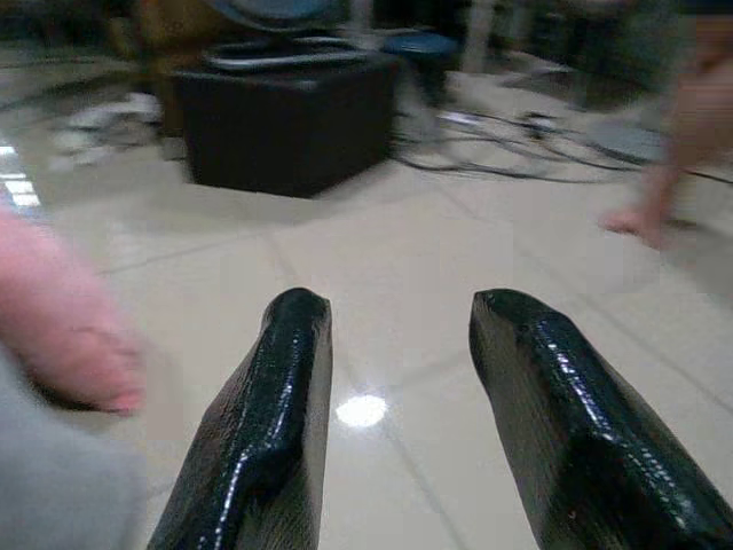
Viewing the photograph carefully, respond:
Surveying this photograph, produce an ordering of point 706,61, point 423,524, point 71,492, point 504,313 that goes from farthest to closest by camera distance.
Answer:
point 706,61 > point 423,524 > point 71,492 > point 504,313

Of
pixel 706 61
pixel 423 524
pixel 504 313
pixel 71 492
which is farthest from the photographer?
pixel 706 61

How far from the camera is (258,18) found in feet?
3.371

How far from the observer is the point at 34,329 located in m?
0.578

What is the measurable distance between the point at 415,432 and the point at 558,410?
27.11 inches

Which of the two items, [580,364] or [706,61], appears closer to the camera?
[580,364]

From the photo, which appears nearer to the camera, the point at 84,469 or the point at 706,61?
the point at 84,469

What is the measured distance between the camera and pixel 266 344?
71mm

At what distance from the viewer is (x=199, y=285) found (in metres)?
0.912

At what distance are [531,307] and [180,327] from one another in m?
0.847

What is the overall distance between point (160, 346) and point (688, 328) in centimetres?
98.5

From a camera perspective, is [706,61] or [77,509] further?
[706,61]

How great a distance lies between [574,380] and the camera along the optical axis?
6.3 cm

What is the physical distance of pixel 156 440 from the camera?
2.206 feet

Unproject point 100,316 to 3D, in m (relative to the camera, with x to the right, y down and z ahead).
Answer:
(-0.393, 0.068, 0.681)

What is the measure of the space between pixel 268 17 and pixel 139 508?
97.5cm

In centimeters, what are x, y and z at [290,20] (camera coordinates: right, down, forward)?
(-17.4, -57.0, 105.0)

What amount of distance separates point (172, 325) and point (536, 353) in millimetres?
863

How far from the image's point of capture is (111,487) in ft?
1.815

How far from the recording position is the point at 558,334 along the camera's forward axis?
0.232 ft

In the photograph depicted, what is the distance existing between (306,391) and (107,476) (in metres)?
0.622

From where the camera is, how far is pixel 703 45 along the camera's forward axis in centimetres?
93.5

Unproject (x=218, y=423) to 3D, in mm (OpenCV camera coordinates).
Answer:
(-19, 20, 60)
